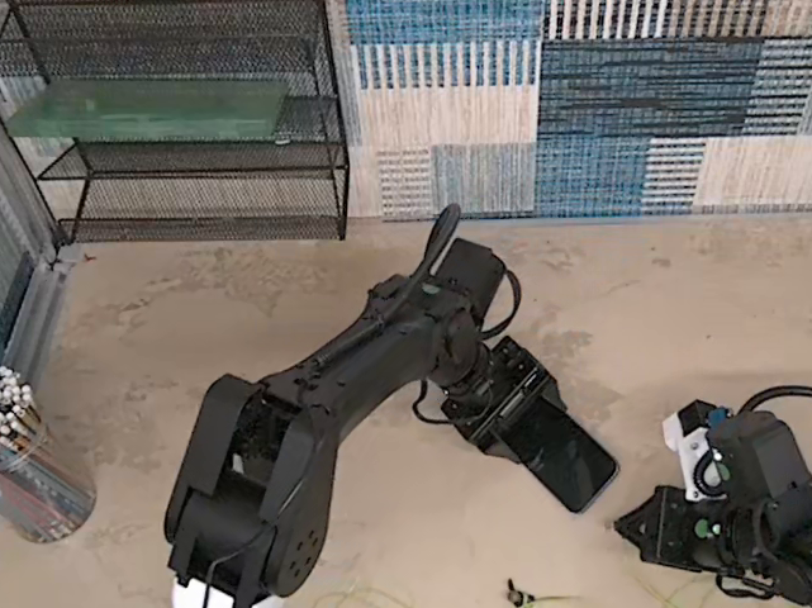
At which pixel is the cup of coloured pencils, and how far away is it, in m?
(41, 490), 0.912 m
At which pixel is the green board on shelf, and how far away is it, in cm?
(80, 109), 99.6 cm
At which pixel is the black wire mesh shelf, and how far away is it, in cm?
(134, 89), 108.5 cm
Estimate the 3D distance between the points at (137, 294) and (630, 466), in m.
0.62
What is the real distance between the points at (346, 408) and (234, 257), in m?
0.61
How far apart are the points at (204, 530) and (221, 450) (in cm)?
5.2
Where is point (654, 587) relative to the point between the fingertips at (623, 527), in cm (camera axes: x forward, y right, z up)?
1.0, 3.1, -6.0
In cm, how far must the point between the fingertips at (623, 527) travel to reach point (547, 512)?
9.9
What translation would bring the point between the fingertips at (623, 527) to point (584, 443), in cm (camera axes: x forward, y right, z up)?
6.3, -3.0, 7.2
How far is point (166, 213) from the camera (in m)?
1.25
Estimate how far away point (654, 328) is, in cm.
112.9
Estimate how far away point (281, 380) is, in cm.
65.5
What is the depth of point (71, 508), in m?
0.95
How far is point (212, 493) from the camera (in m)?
0.63
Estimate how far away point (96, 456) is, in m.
1.03
